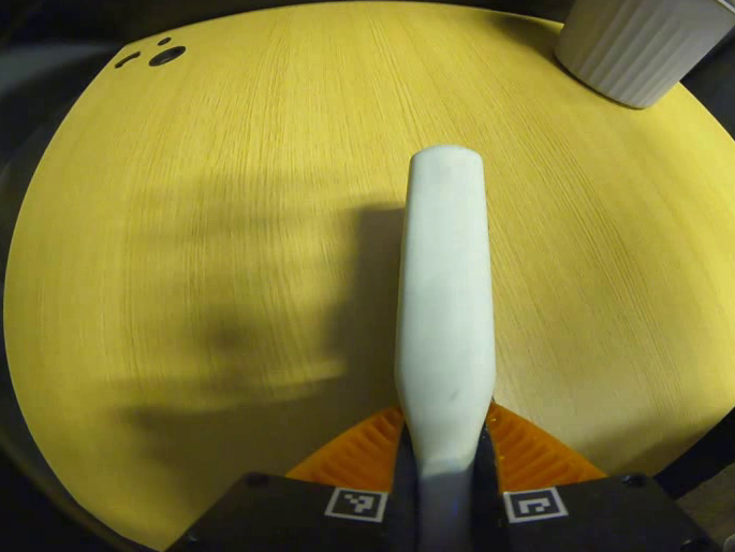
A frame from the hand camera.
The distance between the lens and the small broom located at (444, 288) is 11.3cm.
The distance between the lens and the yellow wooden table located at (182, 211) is 21.1cm.
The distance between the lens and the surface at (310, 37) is 29.0cm.
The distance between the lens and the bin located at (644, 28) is 16.8cm.
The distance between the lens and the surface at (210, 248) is 20.2cm.
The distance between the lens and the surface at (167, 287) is 19.3cm.
